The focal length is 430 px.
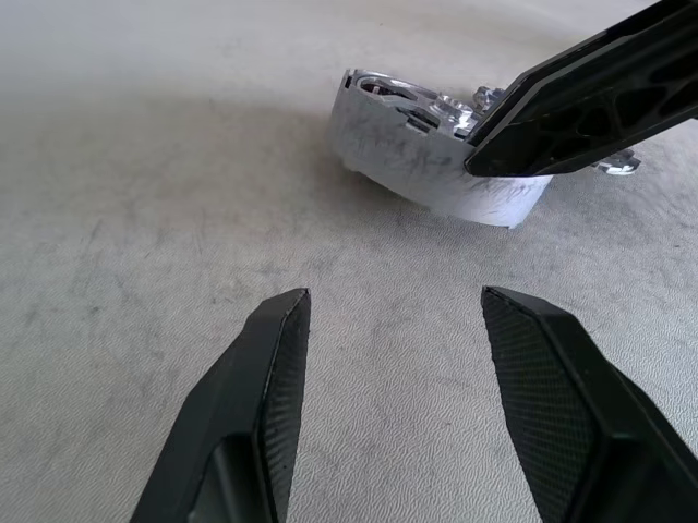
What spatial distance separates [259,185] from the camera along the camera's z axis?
175mm

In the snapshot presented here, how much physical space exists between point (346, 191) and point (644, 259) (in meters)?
0.14

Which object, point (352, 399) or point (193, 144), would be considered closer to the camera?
point (352, 399)

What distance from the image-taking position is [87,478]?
0.10 metres

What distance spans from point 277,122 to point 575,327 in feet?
0.56

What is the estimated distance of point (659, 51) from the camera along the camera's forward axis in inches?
4.02

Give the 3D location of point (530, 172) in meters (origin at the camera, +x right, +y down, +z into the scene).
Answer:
(0.057, -0.029, 0.132)

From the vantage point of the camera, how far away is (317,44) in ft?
0.89

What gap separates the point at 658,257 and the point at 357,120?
0.513 feet

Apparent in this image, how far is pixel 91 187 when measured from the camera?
6.21 inches

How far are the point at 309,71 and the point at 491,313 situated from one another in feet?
0.65

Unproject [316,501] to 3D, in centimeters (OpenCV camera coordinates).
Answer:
(-0.7, 5.8, 10.4)

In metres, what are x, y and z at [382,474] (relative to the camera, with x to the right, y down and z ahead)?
(0.010, 0.054, 0.111)

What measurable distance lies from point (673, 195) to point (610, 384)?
0.771ft

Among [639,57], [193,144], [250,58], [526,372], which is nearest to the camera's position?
[526,372]

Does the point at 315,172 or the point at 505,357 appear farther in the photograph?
the point at 315,172

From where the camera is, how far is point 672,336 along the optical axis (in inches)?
6.52

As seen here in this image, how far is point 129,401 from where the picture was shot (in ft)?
0.36

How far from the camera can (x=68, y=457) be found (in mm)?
100

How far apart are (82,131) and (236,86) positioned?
0.08 metres

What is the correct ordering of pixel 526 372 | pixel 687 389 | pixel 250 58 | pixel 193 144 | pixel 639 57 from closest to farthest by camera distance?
pixel 526 372, pixel 639 57, pixel 687 389, pixel 193 144, pixel 250 58

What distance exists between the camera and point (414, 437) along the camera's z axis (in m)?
0.12

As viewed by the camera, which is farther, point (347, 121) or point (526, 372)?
point (347, 121)
